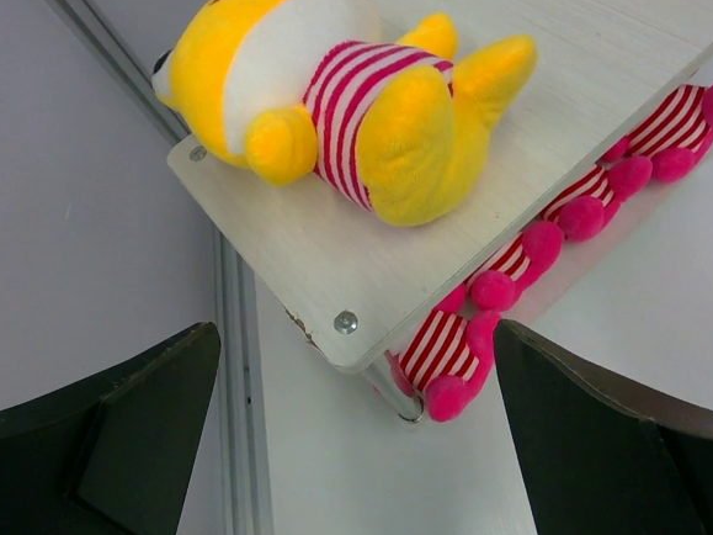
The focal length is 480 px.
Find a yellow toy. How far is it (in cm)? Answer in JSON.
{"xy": [283, 79], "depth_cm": 22.2}
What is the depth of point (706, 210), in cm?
57.0
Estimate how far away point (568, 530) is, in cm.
9.7
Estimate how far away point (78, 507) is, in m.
0.08
